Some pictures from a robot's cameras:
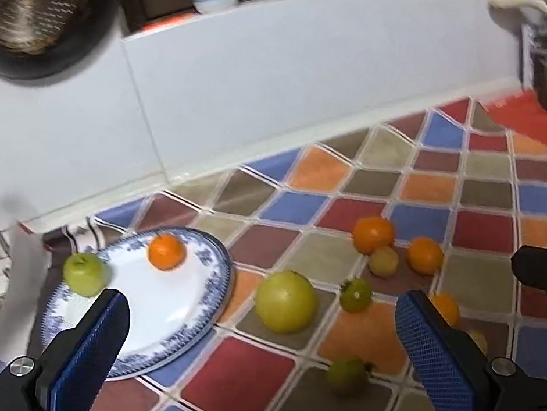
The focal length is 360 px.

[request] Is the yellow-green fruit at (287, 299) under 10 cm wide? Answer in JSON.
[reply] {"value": true}
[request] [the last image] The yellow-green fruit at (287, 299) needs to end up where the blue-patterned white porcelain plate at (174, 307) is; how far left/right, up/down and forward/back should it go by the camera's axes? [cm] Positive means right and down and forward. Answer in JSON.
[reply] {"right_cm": -10.4, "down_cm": 3.0, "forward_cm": 6.4}
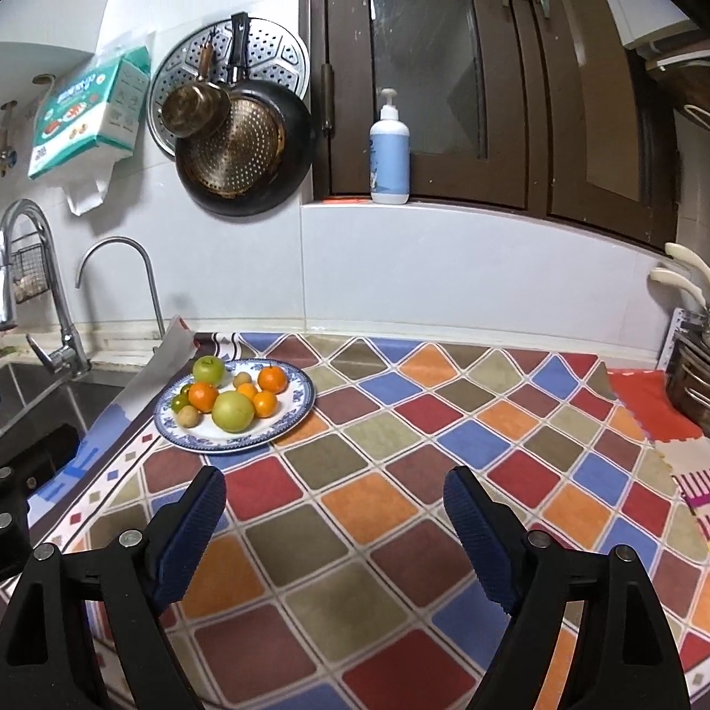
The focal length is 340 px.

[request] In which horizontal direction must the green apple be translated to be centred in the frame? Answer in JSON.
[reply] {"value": "right"}
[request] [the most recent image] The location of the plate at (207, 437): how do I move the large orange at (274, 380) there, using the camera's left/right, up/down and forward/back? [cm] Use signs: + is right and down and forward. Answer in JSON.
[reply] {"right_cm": -6.9, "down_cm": 6.6, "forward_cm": -7.4}
